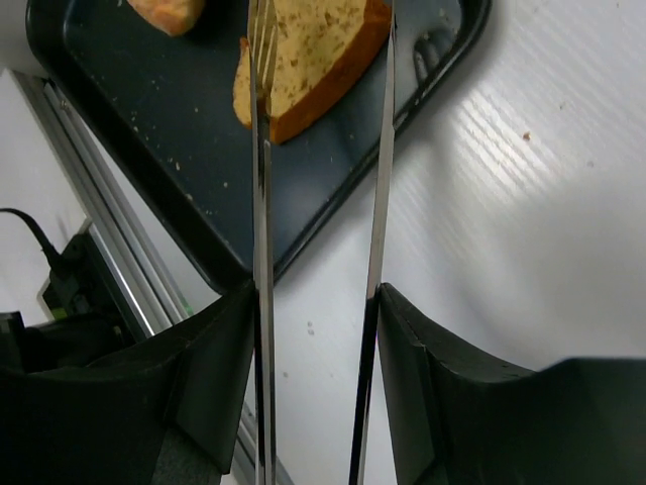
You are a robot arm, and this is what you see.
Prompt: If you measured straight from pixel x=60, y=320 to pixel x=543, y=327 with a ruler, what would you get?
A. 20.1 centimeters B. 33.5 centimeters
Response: B

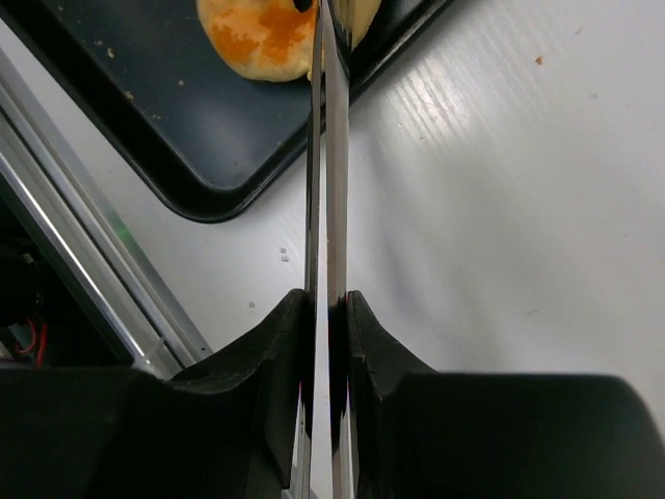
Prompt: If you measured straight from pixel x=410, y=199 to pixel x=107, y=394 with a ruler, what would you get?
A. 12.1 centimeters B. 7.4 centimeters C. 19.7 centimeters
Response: C

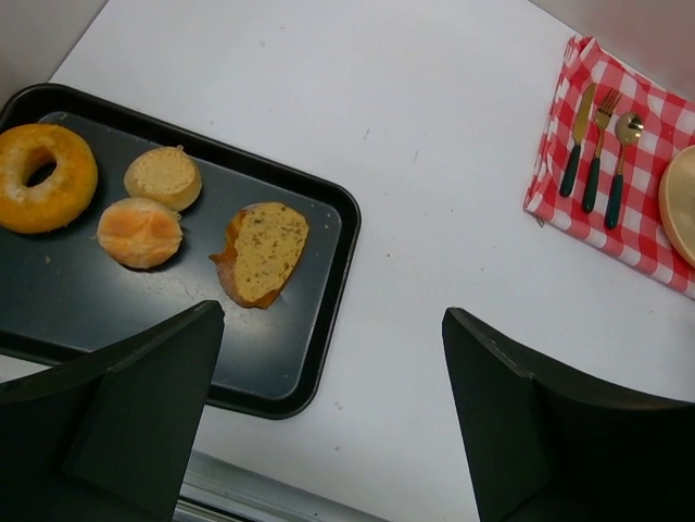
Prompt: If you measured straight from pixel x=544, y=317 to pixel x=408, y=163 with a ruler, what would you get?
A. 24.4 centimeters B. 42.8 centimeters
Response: A

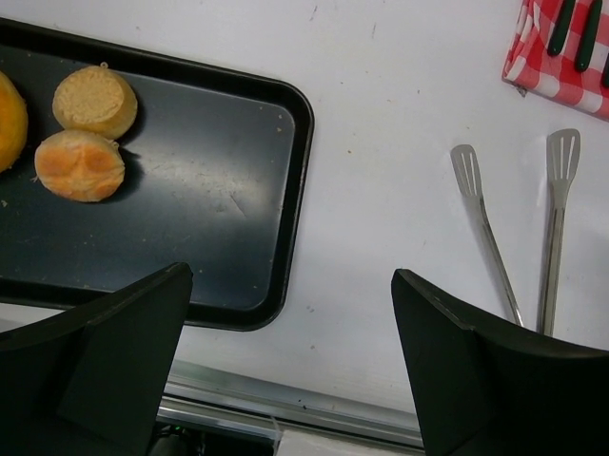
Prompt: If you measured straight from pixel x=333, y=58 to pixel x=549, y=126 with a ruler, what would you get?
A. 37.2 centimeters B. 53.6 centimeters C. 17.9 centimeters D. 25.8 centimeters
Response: D

